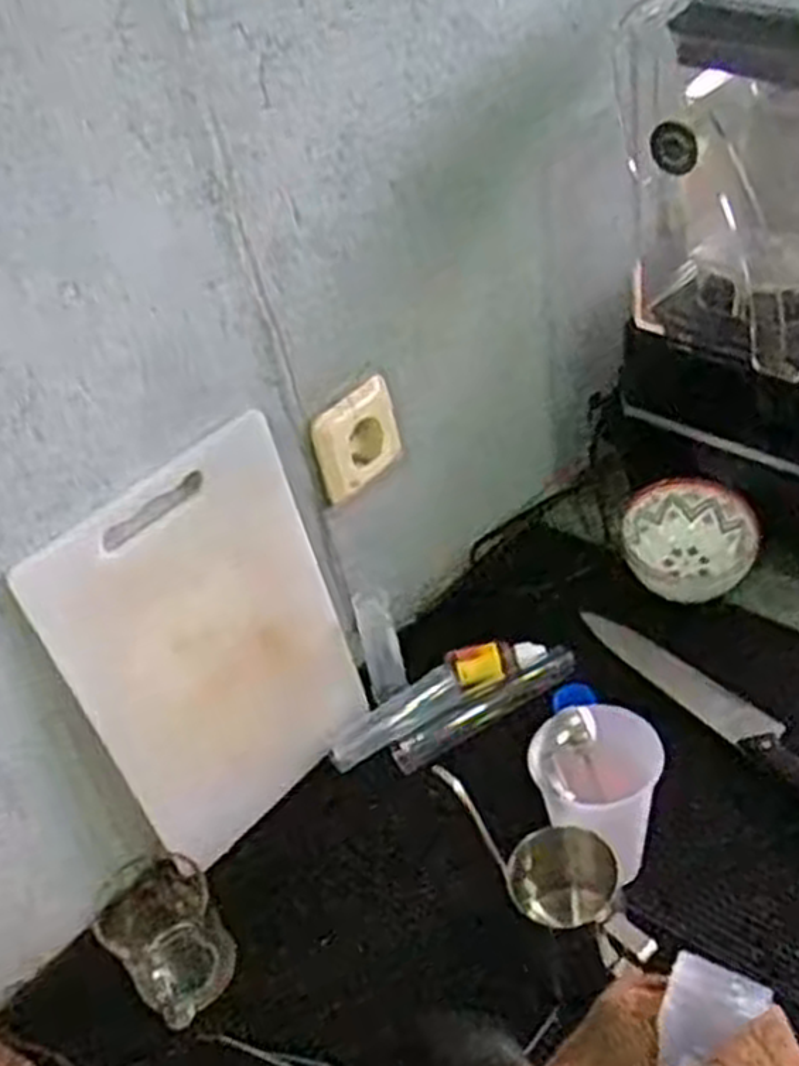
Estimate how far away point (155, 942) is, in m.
0.679
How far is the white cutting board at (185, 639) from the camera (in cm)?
75.7
